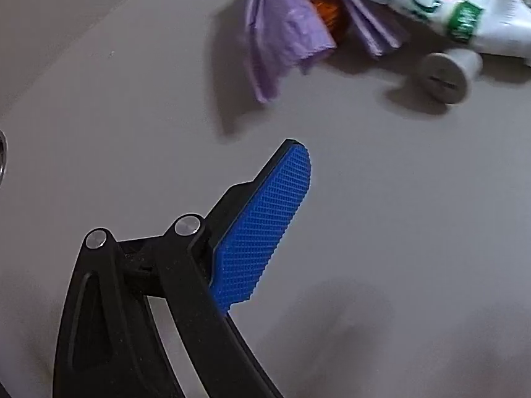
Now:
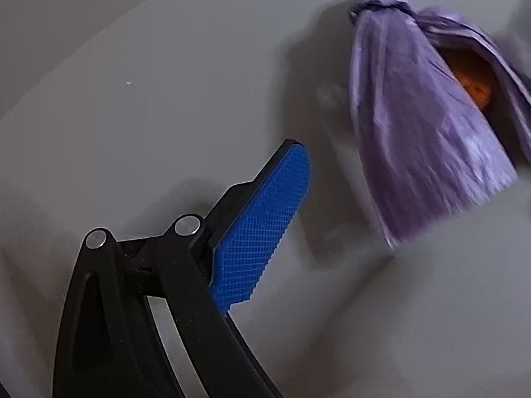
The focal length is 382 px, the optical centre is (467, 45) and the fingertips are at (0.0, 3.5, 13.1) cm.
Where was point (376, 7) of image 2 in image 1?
out of view
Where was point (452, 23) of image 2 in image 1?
out of view
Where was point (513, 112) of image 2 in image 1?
[354, 25]
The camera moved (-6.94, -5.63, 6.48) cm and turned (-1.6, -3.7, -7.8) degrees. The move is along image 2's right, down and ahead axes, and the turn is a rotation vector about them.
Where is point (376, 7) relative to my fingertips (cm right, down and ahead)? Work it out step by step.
In image 1: out of view, so can't triangulate
Depth by eye ≈ 16.1 cm
Right of the camera = (x − centre x) × depth ÷ focal length = (376 − 467) × 16.1 ÷ 382 = -3.8 cm
Down from the camera = (y − centre y) × depth ÷ focal length = (7 − 45) × 16.1 ÷ 382 = -1.6 cm
Offset = (right, down, depth) − fingertips = (-3.8, -1.6, 16.1) − (0.0, 3.5, 13.1) = (-3.8, -5.1, 3.0) cm
If I closed now, would that point be between the fingertips? no
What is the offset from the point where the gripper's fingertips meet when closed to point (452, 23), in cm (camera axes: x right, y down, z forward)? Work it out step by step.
In image 1: out of view, so can't triangulate
Depth by eye ≈ 16.1 cm
Right of the camera = (x − centre x) × depth ÷ focal length = (452 − 467) × 16.1 ÷ 382 = -0.6 cm
Down from the camera = (y − centre y) × depth ÷ focal length = (23 − 45) × 16.1 ÷ 382 = -0.9 cm
Offset = (right, down, depth) − fingertips = (-0.6, -0.9, 16.1) − (0.0, 3.5, 13.1) = (-0.6, -4.4, 3.0) cm
If I closed now, would that point be between the fingertips? no
